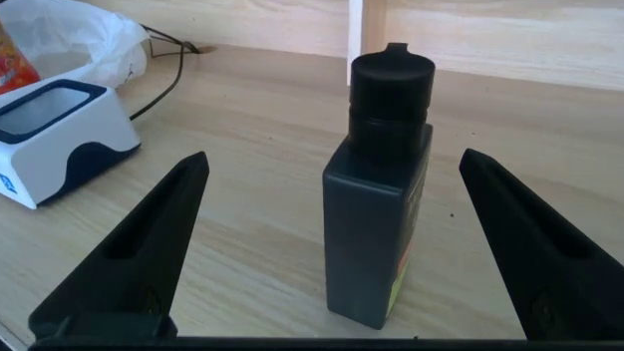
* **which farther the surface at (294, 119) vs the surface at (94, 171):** The surface at (294, 119)
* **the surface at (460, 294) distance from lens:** 0.203 m
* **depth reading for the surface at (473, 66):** 0.453 m
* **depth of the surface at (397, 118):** 0.118 m
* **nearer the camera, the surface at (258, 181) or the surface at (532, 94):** The surface at (258, 181)
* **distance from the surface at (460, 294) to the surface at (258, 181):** 0.184 m
